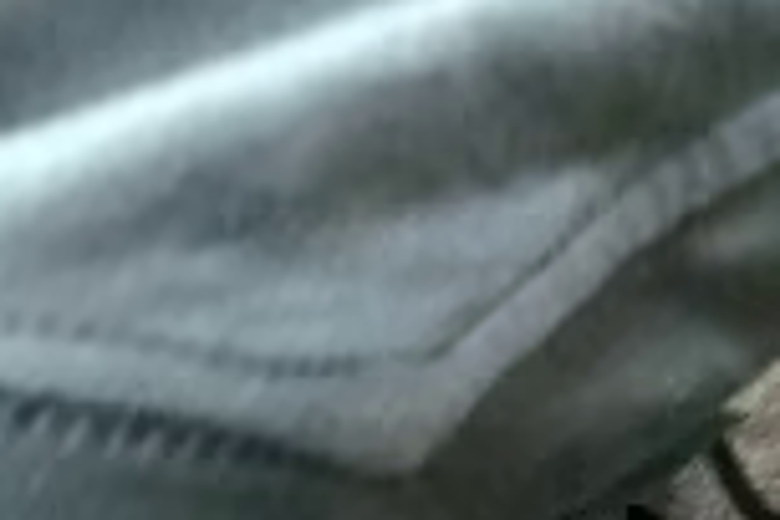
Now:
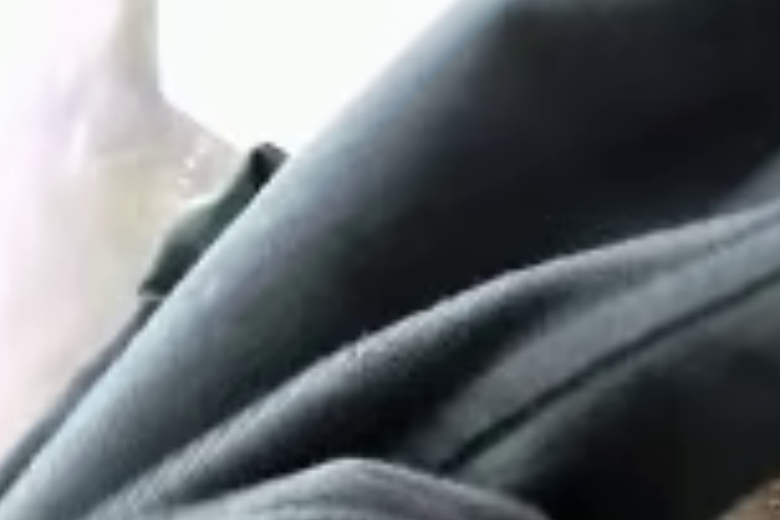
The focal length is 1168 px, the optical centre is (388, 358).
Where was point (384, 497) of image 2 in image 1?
moved
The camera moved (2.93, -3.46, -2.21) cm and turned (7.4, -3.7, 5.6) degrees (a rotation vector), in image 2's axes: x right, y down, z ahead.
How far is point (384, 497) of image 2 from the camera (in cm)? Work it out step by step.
Match in image 1: it moved, so can't triangulate
Depth by eye: about 10.9 cm
